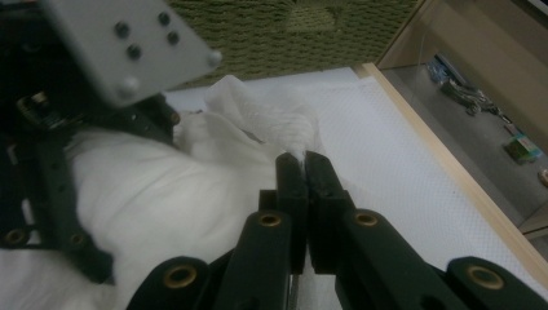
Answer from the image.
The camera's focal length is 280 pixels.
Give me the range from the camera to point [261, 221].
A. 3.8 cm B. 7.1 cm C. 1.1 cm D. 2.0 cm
B.
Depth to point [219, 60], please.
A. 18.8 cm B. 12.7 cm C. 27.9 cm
B.
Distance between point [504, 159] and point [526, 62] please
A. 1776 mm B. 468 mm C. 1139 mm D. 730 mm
D.
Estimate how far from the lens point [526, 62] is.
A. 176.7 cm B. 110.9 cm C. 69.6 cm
B.
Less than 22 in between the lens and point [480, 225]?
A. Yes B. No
A.
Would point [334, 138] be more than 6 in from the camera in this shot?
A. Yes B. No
A.
